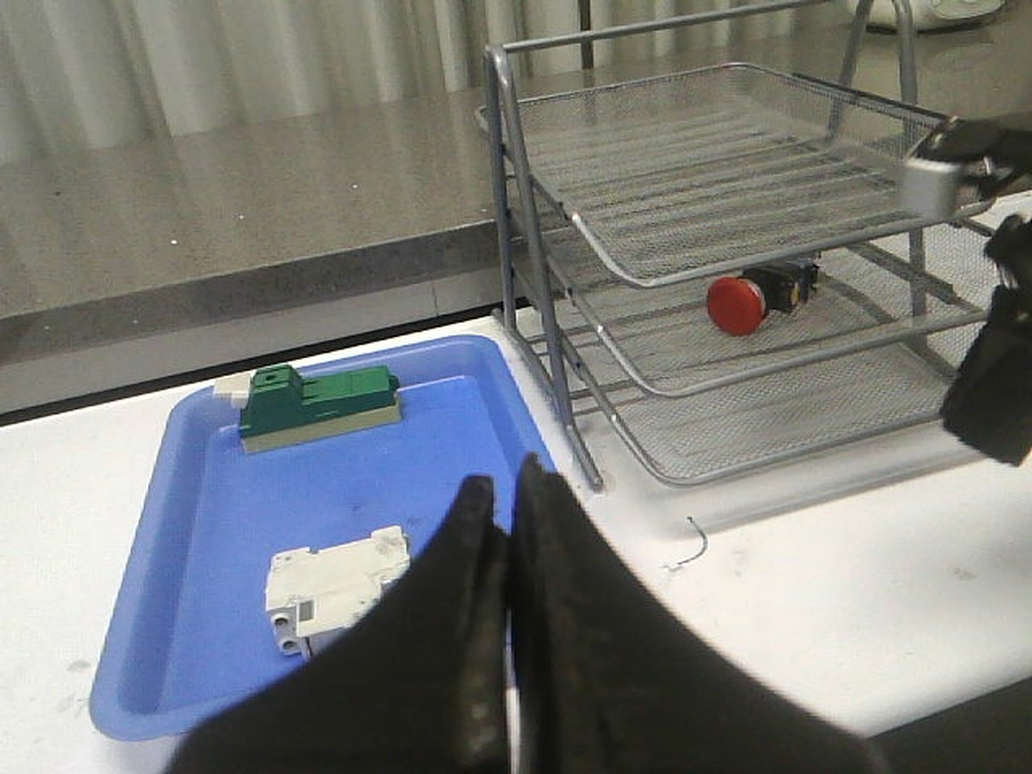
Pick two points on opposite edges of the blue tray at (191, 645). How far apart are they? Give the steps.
Real span ~ 30.4 cm
Opposite edges: (114, 611), (506, 366)
Span in the image = sqrt((506 - 114)**2 + (611 - 366)**2) = 462 px
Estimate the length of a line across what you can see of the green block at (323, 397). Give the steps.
Real span ~ 11.4 cm
Opposite edges: (241, 412), (397, 384)
Span in the image = sqrt((397 - 241)**2 + (412 - 384)**2) = 158 px
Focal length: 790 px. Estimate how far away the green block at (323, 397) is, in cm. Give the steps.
Distance = focal length * real span / span in the image = 790 * 11.4 / 158 = 57.0 cm
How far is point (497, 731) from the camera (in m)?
0.07
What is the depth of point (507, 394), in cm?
57.9
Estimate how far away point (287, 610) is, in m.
0.41
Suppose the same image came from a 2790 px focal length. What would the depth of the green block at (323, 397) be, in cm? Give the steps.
Distance = focal length * real span / span in the image = 2790 * 11.4 / 158 = 201.3 cm
